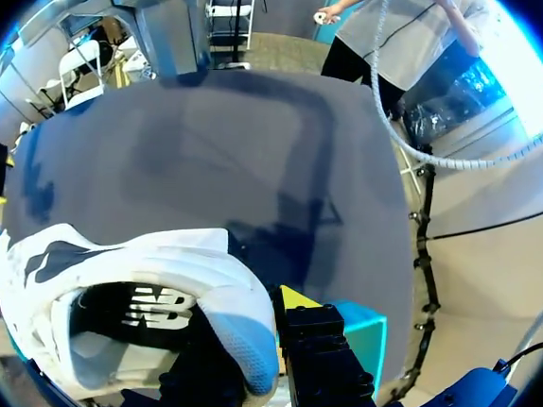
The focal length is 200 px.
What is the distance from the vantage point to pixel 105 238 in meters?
0.34

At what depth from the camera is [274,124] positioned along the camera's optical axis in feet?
1.53

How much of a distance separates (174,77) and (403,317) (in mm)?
958

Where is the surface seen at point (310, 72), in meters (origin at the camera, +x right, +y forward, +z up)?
(0.380, 1.591, 1.259)

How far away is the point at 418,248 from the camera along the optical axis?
1335 mm

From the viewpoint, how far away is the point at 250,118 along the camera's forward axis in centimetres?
46.2

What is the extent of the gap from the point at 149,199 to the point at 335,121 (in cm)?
50.6

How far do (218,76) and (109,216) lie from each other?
0.48 m

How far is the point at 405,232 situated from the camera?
45.3 cm

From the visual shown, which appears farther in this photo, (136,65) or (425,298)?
(425,298)

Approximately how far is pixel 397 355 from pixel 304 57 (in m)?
2.35

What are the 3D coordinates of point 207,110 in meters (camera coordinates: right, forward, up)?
(-0.160, 0.451, 0.236)

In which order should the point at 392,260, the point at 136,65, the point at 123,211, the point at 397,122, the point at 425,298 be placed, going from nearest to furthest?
the point at 123,211 < the point at 392,260 < the point at 136,65 < the point at 425,298 < the point at 397,122

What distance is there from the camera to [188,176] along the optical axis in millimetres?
405

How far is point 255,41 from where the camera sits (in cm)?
164.5

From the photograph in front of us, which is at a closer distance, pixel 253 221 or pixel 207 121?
pixel 253 221

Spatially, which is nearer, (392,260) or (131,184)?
(131,184)

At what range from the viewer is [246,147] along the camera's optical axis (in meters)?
0.44

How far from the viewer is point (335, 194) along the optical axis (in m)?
0.44

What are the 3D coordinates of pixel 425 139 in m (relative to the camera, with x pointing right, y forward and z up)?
(1.486, 1.440, 0.635)

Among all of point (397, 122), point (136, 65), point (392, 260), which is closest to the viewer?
point (392, 260)

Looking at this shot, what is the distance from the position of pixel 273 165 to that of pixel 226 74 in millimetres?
335

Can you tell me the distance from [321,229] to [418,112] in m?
1.93
